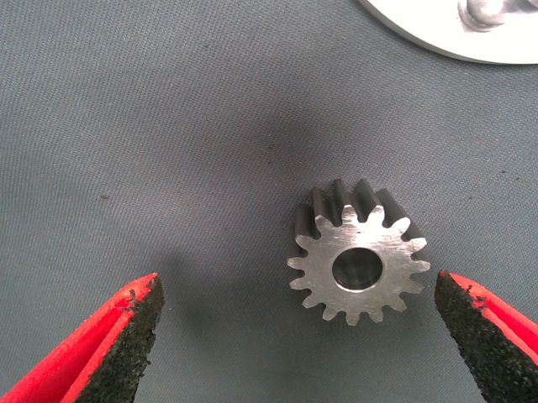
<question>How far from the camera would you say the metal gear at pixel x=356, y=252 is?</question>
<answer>4.0 inches</answer>
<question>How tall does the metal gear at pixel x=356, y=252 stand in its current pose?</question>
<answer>1.1 inches</answer>
